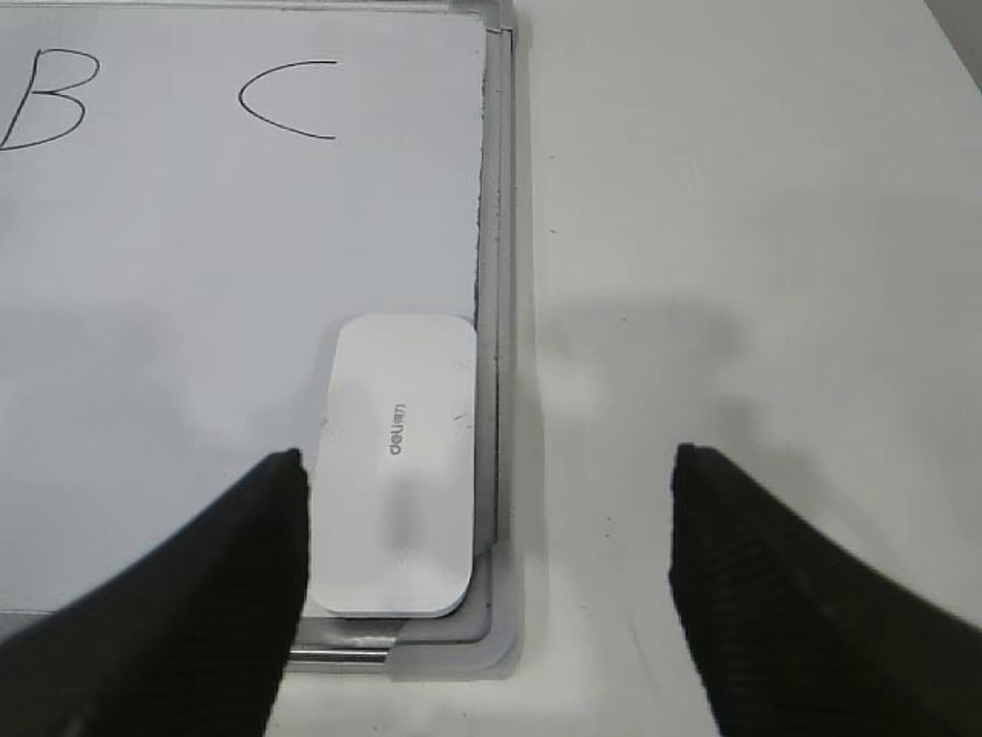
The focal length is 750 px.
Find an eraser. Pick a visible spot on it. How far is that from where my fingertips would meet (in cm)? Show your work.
Where the fingertips would meet: pixel (487, 498), depth ≈ 12.1 cm
Eraser: pixel (396, 465), depth ≈ 29.3 cm
Ahead = object depth − fingertip depth = 29.3 − 12.1 = 17.2 cm
Right of the fingertips ≈ -3.7 cm
Down from the fingertips ≈ 2.3 cm
Straight-line distance = √(ahead² + right² + down²) = √(17.2² + (-3.7)² + 2.3²) = 17.7 cm
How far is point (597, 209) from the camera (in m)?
0.424
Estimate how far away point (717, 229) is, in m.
0.418
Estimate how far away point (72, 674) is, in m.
0.064
